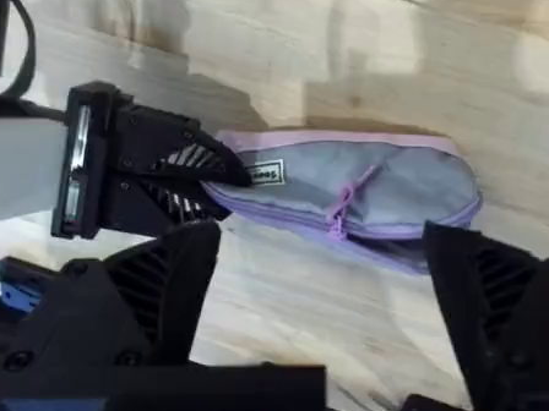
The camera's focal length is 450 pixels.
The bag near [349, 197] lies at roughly 0.313 meters from the camera.
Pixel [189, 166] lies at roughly 0.335 meters from the camera.
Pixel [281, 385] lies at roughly 0.099 meters from the camera.
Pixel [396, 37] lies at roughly 0.333 meters from the camera.
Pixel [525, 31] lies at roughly 0.306 meters from the camera.
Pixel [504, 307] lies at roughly 0.124 meters from the camera.
